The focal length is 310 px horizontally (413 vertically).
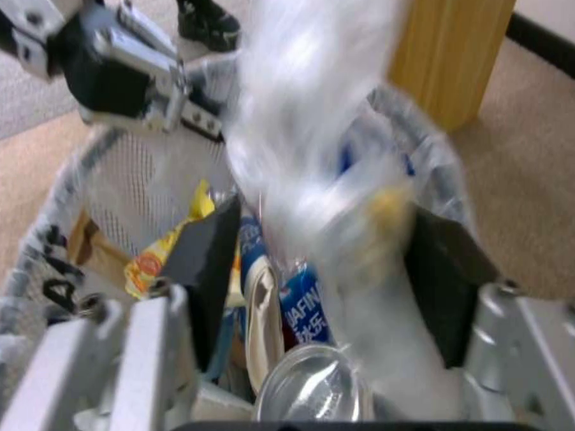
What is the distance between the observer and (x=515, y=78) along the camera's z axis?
0.764m

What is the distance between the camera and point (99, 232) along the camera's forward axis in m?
0.205

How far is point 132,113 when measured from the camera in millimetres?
190

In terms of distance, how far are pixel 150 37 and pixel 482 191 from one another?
25.14 inches

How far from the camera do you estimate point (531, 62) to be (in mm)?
784

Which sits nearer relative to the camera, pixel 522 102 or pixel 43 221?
pixel 43 221

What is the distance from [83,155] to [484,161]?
28.30 inches

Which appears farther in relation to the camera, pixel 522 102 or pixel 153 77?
pixel 522 102

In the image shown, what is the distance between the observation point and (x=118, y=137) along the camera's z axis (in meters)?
0.206

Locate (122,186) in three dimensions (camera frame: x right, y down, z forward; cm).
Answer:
(-11.2, -1.5, 21.4)

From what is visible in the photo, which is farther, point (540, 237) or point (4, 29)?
point (540, 237)

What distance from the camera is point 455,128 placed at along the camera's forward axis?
0.716 meters

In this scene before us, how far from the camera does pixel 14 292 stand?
0.163m

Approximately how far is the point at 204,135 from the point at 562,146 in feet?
2.531

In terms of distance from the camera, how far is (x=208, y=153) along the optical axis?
0.785ft

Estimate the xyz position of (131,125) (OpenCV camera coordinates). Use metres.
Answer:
(-0.096, -0.042, 0.195)

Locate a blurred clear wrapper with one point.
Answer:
(319, 156)

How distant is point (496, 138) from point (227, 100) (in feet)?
2.258
